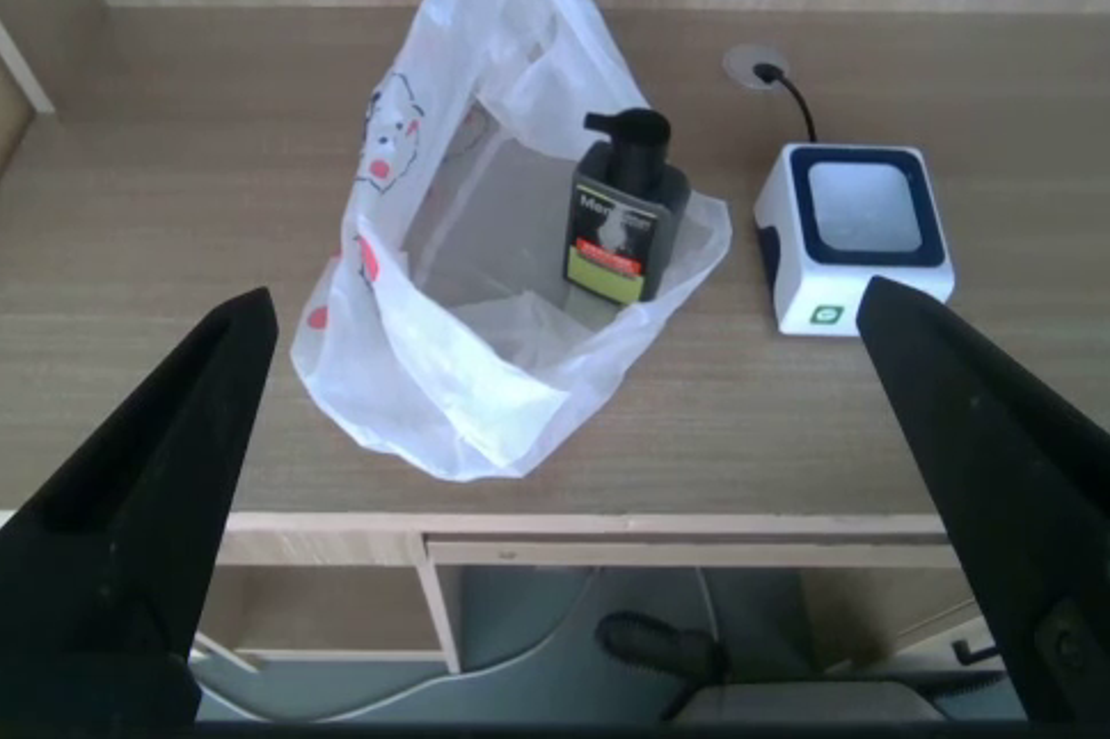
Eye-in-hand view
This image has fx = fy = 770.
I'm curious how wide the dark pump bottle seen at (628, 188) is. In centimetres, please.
Close to 6.2 centimetres.
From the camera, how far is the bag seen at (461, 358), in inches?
The camera is 14.6 inches from the bag seen at (461, 358).
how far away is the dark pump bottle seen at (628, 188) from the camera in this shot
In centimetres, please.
Maybe 41.6 centimetres.
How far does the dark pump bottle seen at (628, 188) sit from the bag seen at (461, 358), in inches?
~5.4 inches
